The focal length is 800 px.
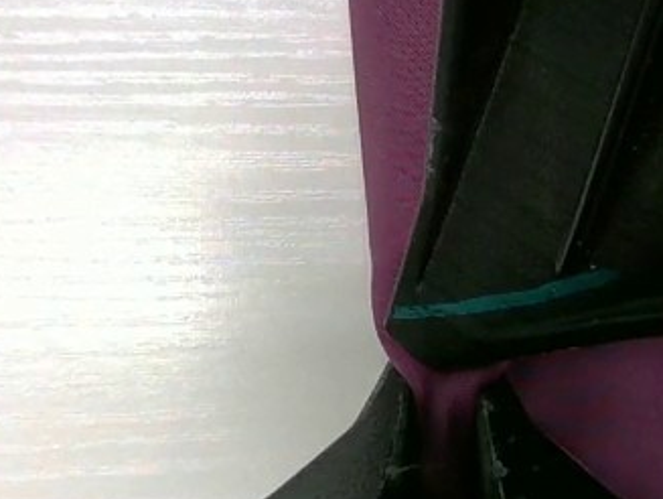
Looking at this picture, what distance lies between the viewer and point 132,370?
0.498 ft

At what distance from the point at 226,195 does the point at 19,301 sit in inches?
1.60

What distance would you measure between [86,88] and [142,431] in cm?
6.3

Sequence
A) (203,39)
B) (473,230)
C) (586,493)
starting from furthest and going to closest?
(203,39) → (473,230) → (586,493)

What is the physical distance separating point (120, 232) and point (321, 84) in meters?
0.044

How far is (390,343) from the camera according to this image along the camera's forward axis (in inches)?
5.40

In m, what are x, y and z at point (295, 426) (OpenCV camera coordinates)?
(-0.007, 0.034, 0.154)

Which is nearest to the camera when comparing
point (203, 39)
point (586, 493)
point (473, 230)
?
point (586, 493)

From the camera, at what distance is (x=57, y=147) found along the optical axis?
5.70 inches

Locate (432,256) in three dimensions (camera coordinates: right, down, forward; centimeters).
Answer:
(1.5, 0.1, 11.5)

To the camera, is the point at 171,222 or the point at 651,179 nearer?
the point at 651,179

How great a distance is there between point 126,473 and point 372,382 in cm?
4.9

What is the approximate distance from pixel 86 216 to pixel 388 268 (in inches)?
2.11

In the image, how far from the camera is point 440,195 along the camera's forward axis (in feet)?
0.353

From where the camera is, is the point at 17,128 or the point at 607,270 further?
the point at 17,128

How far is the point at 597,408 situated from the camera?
152 millimetres

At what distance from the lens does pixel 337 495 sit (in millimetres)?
86

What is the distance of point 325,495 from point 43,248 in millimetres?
83

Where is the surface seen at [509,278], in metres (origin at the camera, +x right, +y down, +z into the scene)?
(0.024, 0.004, 0.105)

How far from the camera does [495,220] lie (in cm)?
10.3

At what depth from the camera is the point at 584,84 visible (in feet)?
0.283

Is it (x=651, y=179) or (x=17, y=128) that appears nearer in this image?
(x=651, y=179)

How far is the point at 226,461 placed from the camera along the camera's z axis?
0.155 metres
